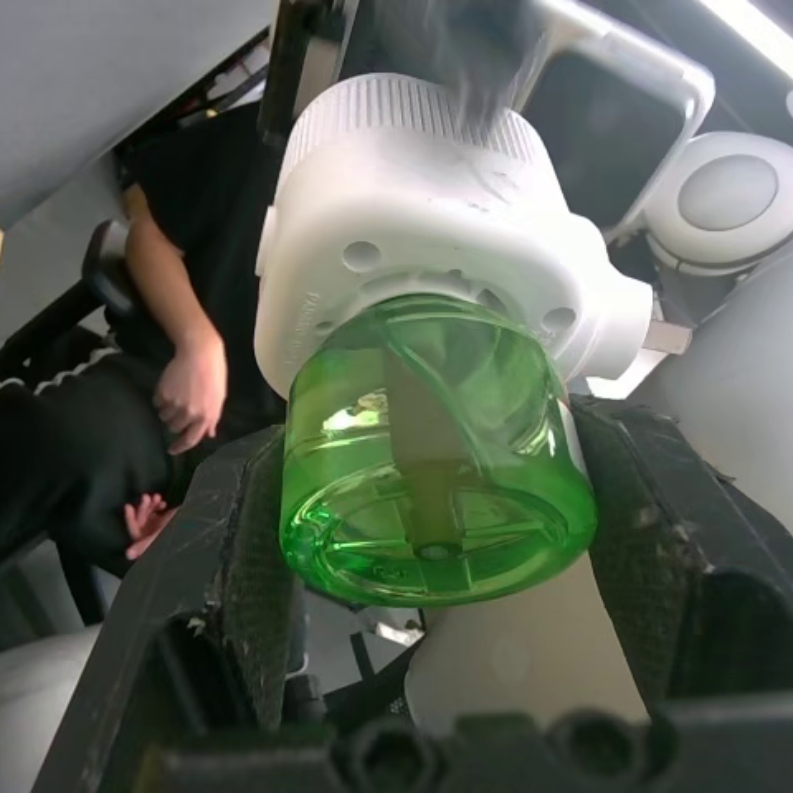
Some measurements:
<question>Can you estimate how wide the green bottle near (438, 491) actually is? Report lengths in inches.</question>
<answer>1.5</answer>
